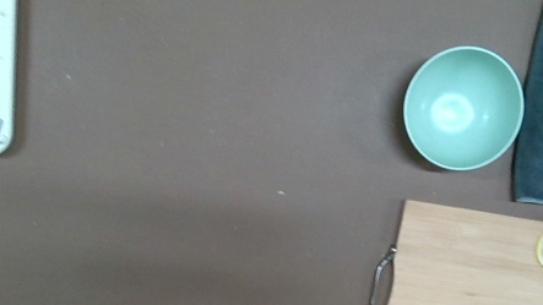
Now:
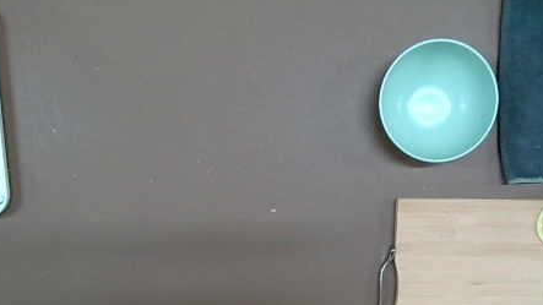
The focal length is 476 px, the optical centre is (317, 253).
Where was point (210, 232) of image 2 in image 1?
[214, 204]
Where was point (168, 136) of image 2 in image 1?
[186, 101]
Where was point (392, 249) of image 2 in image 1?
[393, 248]
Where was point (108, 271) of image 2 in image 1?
[104, 228]
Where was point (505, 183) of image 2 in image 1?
[513, 200]
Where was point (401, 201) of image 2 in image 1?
[409, 203]
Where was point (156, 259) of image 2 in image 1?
[155, 223]
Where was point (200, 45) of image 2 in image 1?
[232, 14]
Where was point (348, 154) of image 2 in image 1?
[364, 148]
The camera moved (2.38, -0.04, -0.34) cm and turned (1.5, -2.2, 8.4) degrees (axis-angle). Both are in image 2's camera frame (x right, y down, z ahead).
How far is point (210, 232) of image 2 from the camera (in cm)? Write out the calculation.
In image 1: (214, 204)
Lens distortion: small
With the camera's turn undone = (214, 204) rotated by (-1.5, 2.2, -8.4) degrees = (228, 231)
Parallax in x = 228 − 210 = 18 px
Pixels from centre = 228 − 317 = -89 px
Depth = (focal length × move right − pixels from centre × move ahead) ÷ parallax = (476 × 2.38 − (-89) × (-0.34)) ÷ 18 = (1132.88 − 30.26) ÷ 18 = 1102.62 ÷ 18 = 61.3 cm
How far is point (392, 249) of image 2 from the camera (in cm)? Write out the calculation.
In image 1: (393, 248)
Lens distortion: small
With the camera's turn undone = (393, 248) rotated by (-1.5, 2.2, -8.4) degrees = (411, 248)
Parallax in x = 411 − 392 = 19 px
Pixels from centre = 411 − 317 = 94 px
Depth = (focal length × move right − pixels from centre × move ahead) ÷ parallax = (476 × 2.38 − 94 × (-0.34)) ÷ 19 = (1132.88 − (-31.96)) ÷ 19 = 1164.84 ÷ 19 = 61.3 cm
